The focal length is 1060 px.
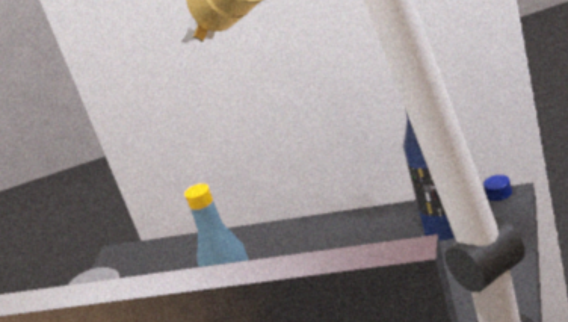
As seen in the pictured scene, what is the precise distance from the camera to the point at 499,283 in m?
1.123

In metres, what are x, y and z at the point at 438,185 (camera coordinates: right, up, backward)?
(0.160, -0.025, -1.094)

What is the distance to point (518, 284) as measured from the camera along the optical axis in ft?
4.254

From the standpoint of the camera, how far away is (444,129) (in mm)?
1065

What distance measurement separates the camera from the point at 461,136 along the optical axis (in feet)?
3.542

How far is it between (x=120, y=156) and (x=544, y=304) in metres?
0.755

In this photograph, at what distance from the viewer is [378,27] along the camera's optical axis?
104.4 centimetres

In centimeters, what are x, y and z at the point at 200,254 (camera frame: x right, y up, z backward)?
(-10.1, -11.3, -126.8)

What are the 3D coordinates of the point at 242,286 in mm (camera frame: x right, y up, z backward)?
(-21, -63, -526)

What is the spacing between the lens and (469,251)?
1.098 m

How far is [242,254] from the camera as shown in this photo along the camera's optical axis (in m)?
1.272

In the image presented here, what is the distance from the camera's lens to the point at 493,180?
147.9 cm

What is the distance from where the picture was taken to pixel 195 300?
536mm
